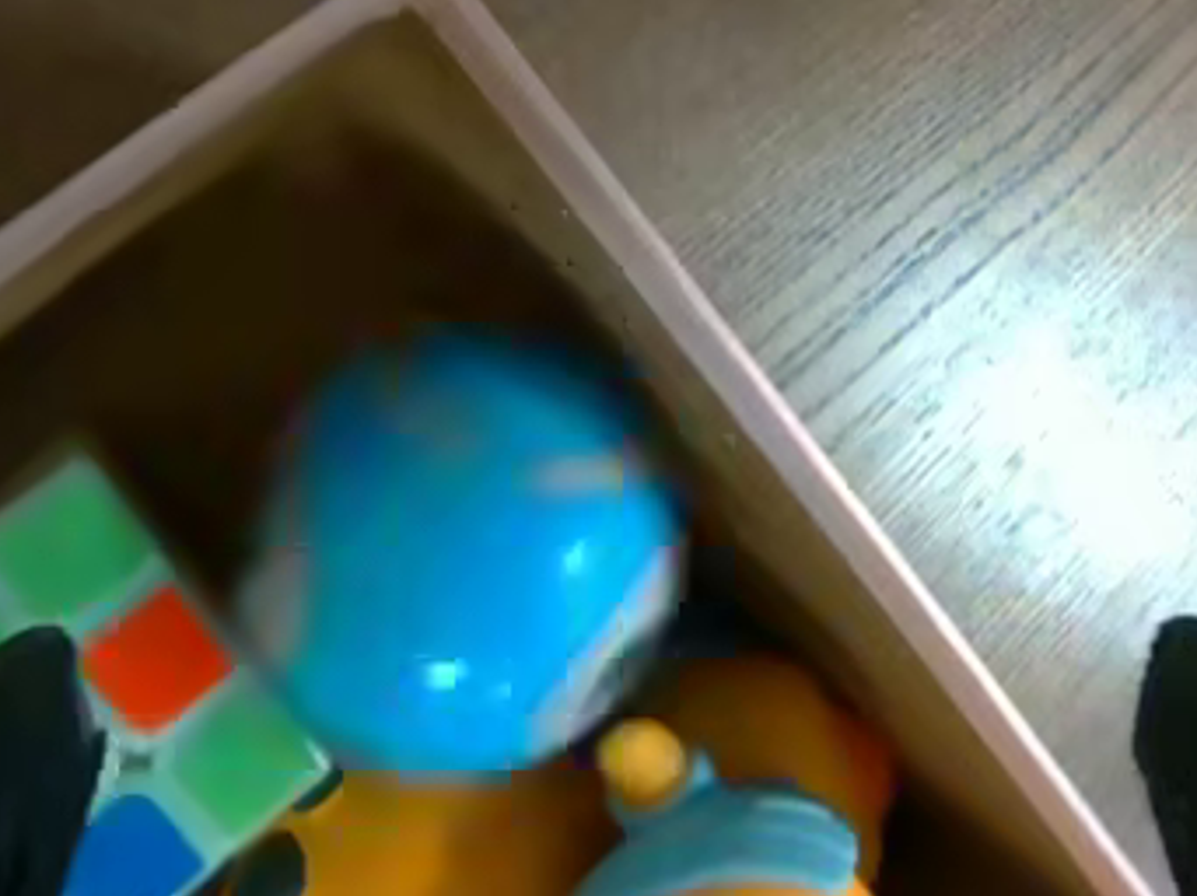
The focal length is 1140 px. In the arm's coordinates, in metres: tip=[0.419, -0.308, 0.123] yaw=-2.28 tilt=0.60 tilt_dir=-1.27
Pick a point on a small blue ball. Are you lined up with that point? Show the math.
Small blue ball: pixel (456, 600)
Spot straight below the gripper: (453, 539)
Gap right in the image ≈ 0.000 m
Gap up in the image ≈ -0.008 m
Image right, in the arm's axes = (cos(yaw), sin(yaw)) = (cos(-2.28), sin(-2.28)) = (-0.651, -0.759)
Image up, in the arm's axes = (-sin(yaw), cos(yaw)) = (0.759, -0.651)
Move = gap right × image right + gap up × image up = 0.000 × (-0.651, -0.759) + (-0.008) × (0.759, -0.651) = (-0.006, 0.005) m
Goal = tip + move = (0.419, -0.308) + (-0.006, 0.005) = (0.413, -0.303) m
Length of the move = √((-0.006)² + 0.005²) = 0.008 m
Lined up (within 0.02 m)? 0.008 < 0.02, so yes
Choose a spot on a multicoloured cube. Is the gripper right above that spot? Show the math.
Multicoloured cube: pixel (57, 565)
Spot straight below the gripper: (453, 539)
Gap right in the image ≈ -0.050 m
Gap up in the image ≈ -0.001 m
Image right, in the arm's axes = (cos(yaw), sin(yaw)) = (cos(-2.28), sin(-2.28)) = (-0.651, -0.759)
Image up, in the arm's axes = (-sin(yaw), cos(yaw)) = (0.759, -0.651)
Move = gap right × image right + gap up × image up = -0.050 × (-0.651, -0.759) + (-0.001) × (0.759, -0.651) = (0.032, 0.039) m
Goal = tip + move = (0.419, -0.308) + (0.032, 0.039) = (0.451, -0.269) m
Length of the move = √(0.032² + 0.039²) = 0.050 m
Lined up (within 0.02 m)? 0.050 ≥ 0.02, so no
